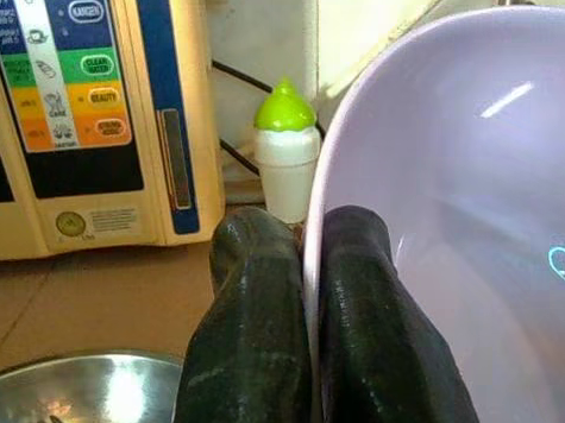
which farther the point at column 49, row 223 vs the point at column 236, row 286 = point at column 49, row 223
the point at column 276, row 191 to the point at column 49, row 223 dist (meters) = 0.174
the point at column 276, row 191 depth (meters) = 0.398
